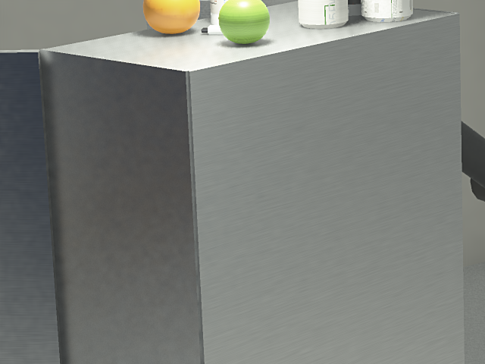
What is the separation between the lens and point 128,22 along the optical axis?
222.76 inches

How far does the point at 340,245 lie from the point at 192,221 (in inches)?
10.23

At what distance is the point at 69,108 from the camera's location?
224.3 cm

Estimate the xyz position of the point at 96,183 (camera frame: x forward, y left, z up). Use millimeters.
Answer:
(2233, 179, -1)

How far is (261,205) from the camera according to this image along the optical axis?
7.180 feet

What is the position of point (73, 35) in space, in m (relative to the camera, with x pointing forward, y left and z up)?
(5.566, 0.519, 0.449)

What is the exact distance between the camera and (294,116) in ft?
7.237

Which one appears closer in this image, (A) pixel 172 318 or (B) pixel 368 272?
(A) pixel 172 318

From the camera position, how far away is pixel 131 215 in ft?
7.207

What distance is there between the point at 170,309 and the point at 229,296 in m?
0.073

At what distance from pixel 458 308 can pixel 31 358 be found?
58.9 cm

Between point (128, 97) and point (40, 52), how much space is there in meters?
0.168

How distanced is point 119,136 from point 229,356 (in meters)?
0.296

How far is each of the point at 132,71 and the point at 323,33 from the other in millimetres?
280

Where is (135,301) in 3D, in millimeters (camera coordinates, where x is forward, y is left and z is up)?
(2225, 131, -146)

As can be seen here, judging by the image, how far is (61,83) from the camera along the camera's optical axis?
2245mm

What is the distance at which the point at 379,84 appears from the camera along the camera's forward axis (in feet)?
7.569

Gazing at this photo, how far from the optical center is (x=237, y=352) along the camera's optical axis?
2.196m

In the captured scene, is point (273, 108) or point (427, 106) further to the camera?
point (427, 106)

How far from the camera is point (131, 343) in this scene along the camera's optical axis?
2.247 m
